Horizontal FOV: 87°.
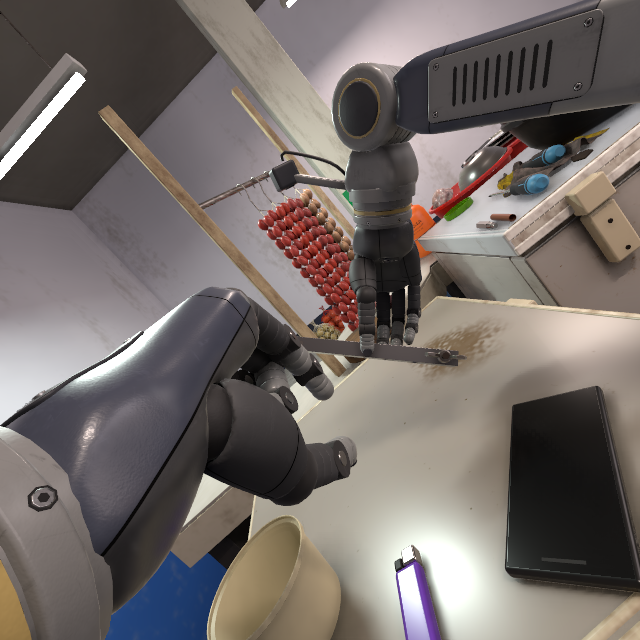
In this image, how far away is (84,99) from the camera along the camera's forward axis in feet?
6.672

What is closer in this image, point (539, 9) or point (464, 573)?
point (464, 573)

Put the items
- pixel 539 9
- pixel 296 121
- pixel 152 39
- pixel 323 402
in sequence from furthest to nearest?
pixel 539 9 > pixel 152 39 > pixel 296 121 > pixel 323 402

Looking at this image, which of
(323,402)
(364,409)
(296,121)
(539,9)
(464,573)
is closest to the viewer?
(464,573)

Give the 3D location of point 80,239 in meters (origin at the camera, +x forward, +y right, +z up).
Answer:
(2.630, -1.879, 0.631)

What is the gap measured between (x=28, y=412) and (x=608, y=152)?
0.749 m

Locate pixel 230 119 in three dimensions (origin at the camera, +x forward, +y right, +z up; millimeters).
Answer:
(2632, -702, 1574)

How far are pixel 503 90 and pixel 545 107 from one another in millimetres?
29

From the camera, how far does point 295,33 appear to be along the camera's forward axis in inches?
98.25

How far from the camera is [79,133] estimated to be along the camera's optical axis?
2.215m

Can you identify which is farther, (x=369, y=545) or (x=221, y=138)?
(x=221, y=138)

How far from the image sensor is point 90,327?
2.078 metres

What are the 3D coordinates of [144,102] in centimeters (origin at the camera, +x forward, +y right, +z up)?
(240.9, -126.1, 156.3)

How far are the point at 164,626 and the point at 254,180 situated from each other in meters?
1.693

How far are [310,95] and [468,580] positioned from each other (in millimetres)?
1883

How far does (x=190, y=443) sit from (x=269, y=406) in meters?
0.029

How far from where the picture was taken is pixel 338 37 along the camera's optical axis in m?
2.495

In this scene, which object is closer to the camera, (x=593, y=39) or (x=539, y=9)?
(x=593, y=39)

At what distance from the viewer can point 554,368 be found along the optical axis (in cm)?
33.7

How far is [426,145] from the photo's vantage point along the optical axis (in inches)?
104.06

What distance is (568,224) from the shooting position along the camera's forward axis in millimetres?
565

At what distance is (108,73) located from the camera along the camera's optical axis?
6.587 feet

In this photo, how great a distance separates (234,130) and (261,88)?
1166 mm
